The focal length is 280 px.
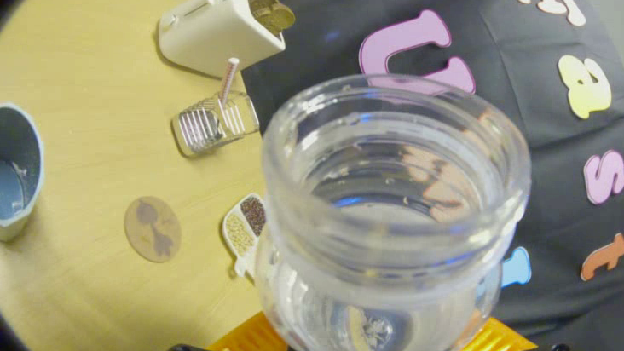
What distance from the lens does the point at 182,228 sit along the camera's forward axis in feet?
1.106

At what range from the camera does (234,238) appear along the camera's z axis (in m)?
0.409

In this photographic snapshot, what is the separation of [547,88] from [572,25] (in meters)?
0.385

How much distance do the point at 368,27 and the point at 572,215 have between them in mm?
975

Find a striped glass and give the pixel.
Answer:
(215,122)

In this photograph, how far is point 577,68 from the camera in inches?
21.80

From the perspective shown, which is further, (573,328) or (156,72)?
(573,328)

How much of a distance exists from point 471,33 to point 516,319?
1181mm

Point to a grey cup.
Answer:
[5,170]

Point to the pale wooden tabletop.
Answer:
(78, 81)

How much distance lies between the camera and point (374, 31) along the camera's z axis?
0.710m

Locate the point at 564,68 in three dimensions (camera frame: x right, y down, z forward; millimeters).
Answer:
(796, -433, 570)

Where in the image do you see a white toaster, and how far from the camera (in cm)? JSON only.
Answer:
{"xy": [223, 25], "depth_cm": 35.6}

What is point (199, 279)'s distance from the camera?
32.0 cm

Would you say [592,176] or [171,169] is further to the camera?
[592,176]

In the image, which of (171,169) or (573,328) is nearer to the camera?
(171,169)

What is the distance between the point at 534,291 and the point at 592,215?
39.1 centimetres

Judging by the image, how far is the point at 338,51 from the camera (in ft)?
2.430

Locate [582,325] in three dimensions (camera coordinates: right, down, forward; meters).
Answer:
(1.096, 0.750, 0.578)

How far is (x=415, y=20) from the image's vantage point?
2.218ft

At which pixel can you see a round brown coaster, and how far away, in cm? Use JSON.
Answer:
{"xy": [153, 228], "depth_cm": 28.9}

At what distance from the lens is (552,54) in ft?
1.885
